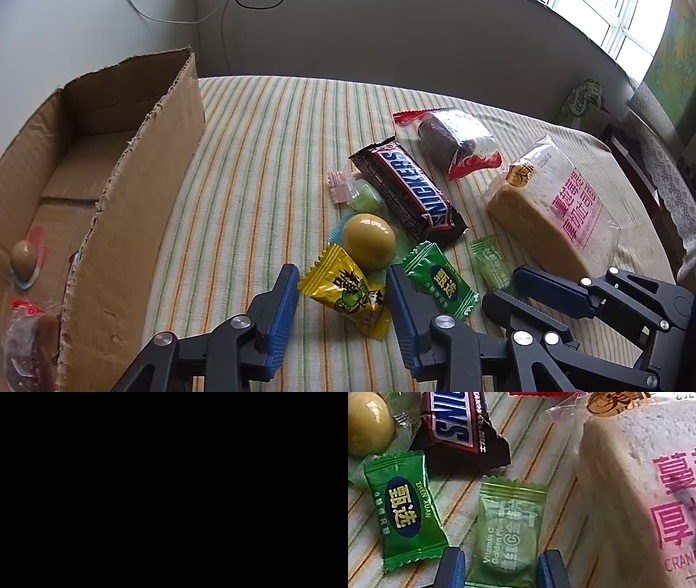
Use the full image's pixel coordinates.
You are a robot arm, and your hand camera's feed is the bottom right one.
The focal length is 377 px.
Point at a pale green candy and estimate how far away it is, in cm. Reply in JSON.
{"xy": [508, 546], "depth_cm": 12.5}
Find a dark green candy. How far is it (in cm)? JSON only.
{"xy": [406, 509], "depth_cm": 13.2}
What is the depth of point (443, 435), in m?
0.146
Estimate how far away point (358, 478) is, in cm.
14.7
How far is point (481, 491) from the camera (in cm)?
13.6
